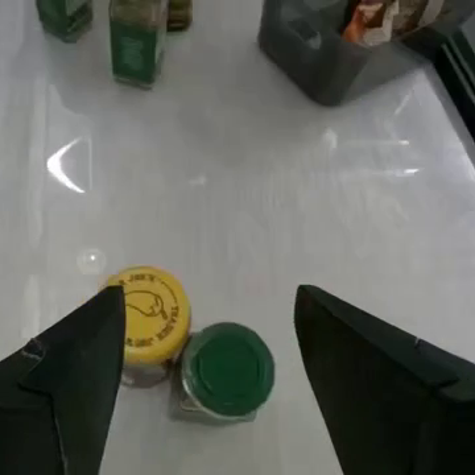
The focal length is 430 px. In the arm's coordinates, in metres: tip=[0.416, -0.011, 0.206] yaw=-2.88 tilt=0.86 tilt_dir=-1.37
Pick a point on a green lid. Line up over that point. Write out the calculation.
Green lid: pixel (227, 358)
Spot straight below the gripper: (187, 383)
Offset right in the image ~ 0.019 m
Offset up in the image ~ 0.010 m
Image right, in the arm's axes = (cos(yaw), sin(yaw)) = (cos(-2.88), sin(-2.88)) = (-0.966, -0.259)
Image up, in the arm's axes = (-sin(yaw), cos(yaw)) = (0.259, -0.966)
Move = offset right * image right + offset up * image up = 0.019 * (-0.966, -0.259) + 0.010 * (0.259, -0.966) = (-0.016, -0.015) m
New position = tip + move = (0.416, -0.011) + (-0.016, -0.015) = (0.400, -0.026) m
Distance to move = sqrt((-0.016)**2 + (-0.015)**2) = 0.022 m
Lined up to begin with (within 0.02 m)? 0.022 >= 0.02, so no
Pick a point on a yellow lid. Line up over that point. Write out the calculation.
Yellow lid: pixel (153, 292)
Spot straight below the gripper: (187, 383)
Offset right in the image ~ -0.017 m
Offset up in the image ~ 0.042 m
Image right, in the arm's axes = (cos(yaw), sin(yaw)) = (cos(-2.88), sin(-2.88)) = (-0.966, -0.259)
Image up, in the arm's axes = (-sin(yaw), cos(yaw)) = (0.259, -0.966)
Move = offset right * image right + offset up * image up = -0.017 * (-0.966, -0.259) + 0.042 * (0.259, -0.966) = (0.027, -0.036) m
New position = tip + move = (0.416, -0.011) + (0.027, -0.036) = (0.443, -0.047) m
Distance to move = sqrt(0.027**2 + (-0.036)**2) = 0.045 m
Lined up to begin with (within 0.02 m)? 0.045 >= 0.02, so no
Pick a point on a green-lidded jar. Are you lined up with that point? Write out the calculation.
Green-lidded jar: pixel (71, 25)
Spot straight below the gripper: (187, 383)
Offset right in the image ~ -0.108 m
Offset up in the image ~ 0.351 m
Image right, in the arm's axes = (cos(yaw), sin(yaw)) = (cos(-2.88), sin(-2.88)) = (-0.966, -0.259)
Image up, in the arm's axes = (-sin(yaw), cos(yaw)) = (0.259, -0.966)
Move = offset right * image right + offset up * image up = -0.108 * (-0.966, -0.259) + 0.351 * (0.259, -0.966) = (0.195, -0.311) m
New position = tip + move = (0.416, -0.011) + (0.195, -0.311) = (0.611, -0.322) m
Distance to move = sqrt(0.195**2 + (-0.311)**2) = 0.367 m
Lined up (within 0.02 m)? 0.367 >= 0.02, so no
